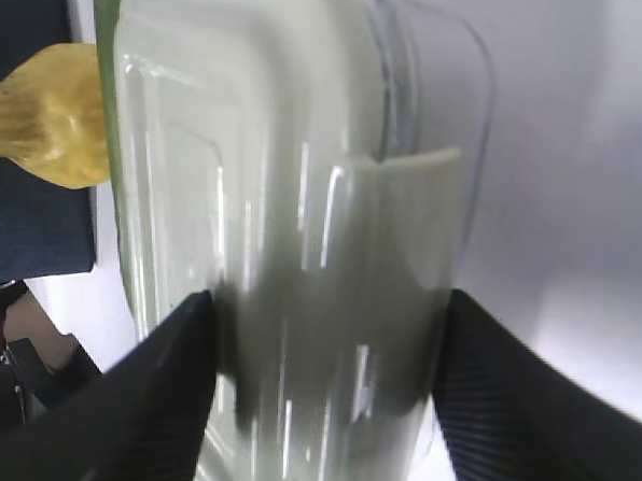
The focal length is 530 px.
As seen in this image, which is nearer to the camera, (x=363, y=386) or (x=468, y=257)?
(x=363, y=386)

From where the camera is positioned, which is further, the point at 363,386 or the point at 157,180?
the point at 157,180

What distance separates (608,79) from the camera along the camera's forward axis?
109 millimetres

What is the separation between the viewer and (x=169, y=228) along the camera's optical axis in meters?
0.138

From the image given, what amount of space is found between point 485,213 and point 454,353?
0.050 m

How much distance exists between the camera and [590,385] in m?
0.128

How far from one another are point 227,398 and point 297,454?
0.073 ft

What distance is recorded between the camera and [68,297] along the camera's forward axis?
0.499 m

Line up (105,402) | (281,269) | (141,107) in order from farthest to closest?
(141,107) > (281,269) > (105,402)

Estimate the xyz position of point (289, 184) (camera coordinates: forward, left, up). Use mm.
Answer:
(94, 6, 10)

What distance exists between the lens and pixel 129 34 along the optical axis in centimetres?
12.9

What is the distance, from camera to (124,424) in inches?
2.81

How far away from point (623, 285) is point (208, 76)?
0.100 meters

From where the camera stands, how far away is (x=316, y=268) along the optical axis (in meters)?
0.095

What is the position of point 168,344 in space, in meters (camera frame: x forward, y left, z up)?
(0.093, 0.026, -0.018)

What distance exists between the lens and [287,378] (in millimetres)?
107

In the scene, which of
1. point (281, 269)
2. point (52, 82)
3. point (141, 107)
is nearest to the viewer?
point (281, 269)

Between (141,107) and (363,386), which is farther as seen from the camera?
(141,107)

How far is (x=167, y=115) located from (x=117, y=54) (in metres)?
0.028

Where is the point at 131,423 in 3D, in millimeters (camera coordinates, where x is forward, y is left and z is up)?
(72, 25, -24)

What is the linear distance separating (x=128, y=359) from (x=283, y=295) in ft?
0.094

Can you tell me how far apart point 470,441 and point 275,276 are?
4.6 centimetres

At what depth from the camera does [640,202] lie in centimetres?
11.0
